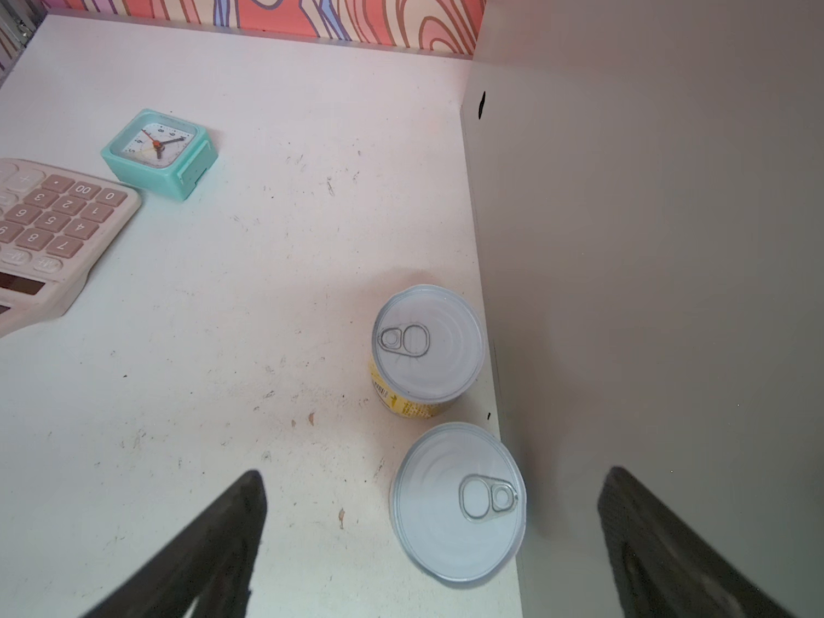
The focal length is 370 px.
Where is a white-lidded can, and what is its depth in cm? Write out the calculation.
Pixel: (457, 502)
Edge pixels: (405, 551), (510, 457)
Apparent size = sqrt((510 - 405)^2 + (551 - 457)^2) = 141 px
Physical size: about 7.3 cm
Distance = focal length * physical size / apparent size = 370 * 7.3 / 141 = 19.2 cm
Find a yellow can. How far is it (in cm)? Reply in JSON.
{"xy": [426, 342], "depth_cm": 23.8}
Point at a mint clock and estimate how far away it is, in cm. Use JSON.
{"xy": [159, 151], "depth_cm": 31.4}
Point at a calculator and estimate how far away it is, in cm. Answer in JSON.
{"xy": [6, 246], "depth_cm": 26.2}
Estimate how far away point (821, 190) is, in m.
0.081
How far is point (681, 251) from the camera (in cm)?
11.9
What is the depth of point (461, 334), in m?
0.243
